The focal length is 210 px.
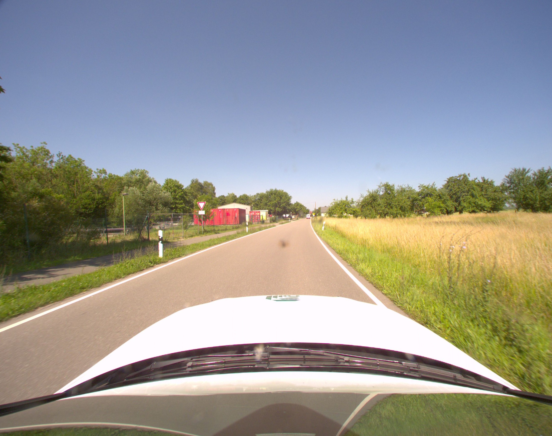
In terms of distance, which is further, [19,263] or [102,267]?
[19,263]

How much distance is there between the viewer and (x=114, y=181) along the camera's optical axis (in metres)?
54.8

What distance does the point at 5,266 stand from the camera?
6.24 m

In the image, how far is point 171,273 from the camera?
18.9 feet

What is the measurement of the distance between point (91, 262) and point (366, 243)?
11.6 m

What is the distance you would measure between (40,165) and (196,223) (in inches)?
1102

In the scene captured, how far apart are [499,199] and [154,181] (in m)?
84.5

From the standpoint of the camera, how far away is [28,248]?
6.89 metres

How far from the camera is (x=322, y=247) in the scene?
1013 centimetres

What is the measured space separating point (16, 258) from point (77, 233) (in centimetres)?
325

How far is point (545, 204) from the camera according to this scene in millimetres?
33676

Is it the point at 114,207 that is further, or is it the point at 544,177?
the point at 114,207

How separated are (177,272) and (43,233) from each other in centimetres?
776

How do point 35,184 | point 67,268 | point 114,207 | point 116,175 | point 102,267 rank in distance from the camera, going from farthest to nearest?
point 116,175 → point 114,207 → point 35,184 → point 67,268 → point 102,267

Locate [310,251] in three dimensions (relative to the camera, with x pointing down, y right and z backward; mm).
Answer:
(1456, 1291, -8699)

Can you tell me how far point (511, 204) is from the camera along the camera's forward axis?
36.1 m

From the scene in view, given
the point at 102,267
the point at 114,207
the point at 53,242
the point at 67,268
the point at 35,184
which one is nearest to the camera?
the point at 102,267

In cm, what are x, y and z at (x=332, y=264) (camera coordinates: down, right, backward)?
(147, 167, -652)

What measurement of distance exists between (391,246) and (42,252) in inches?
516

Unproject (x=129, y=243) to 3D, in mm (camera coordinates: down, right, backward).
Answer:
(1435, -8172, -11210)

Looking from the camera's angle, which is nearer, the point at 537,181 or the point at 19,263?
the point at 19,263

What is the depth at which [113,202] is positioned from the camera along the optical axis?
51946mm

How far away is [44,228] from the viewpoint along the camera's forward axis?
7.82 metres
